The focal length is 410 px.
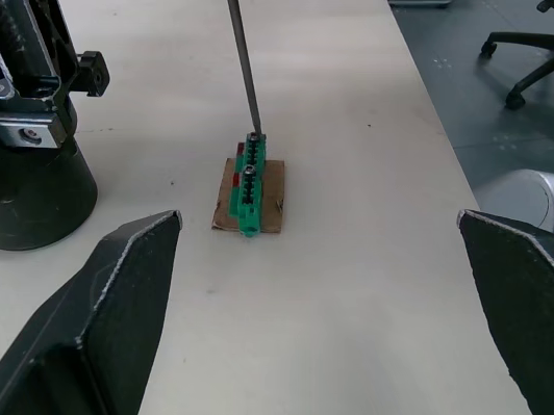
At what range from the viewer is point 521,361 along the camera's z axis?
7.5cm

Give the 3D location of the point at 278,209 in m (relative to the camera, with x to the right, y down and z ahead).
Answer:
(0.000, 0.001, 0.171)

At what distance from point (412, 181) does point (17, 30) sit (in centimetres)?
15.7

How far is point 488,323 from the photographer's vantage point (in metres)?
0.09

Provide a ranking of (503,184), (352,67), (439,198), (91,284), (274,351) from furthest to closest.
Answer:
1. (503,184)
2. (352,67)
3. (439,198)
4. (274,351)
5. (91,284)

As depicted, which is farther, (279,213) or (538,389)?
(279,213)

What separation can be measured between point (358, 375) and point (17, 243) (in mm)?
135

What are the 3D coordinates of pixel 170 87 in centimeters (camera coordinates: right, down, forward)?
(-6.0, -6.7, 22.5)

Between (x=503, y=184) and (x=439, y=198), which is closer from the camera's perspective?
(x=439, y=198)

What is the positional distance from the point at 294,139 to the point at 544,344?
0.15 m

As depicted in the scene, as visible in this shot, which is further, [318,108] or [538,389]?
[318,108]

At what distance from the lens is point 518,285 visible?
0.248ft

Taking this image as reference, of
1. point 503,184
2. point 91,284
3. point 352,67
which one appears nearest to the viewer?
point 91,284

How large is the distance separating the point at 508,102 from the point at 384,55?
4.086ft

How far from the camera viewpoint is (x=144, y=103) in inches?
8.52

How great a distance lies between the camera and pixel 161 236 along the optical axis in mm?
88

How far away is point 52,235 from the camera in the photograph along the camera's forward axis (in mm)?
161

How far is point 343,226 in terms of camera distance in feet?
0.56

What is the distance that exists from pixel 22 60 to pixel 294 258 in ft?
0.36

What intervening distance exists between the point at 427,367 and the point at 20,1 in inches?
6.30

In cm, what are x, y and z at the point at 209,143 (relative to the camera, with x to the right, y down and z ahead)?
(-3.3, -3.2, 19.9)

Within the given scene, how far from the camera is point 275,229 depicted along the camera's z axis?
0.17 m

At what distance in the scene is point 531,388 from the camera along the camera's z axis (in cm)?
7.3
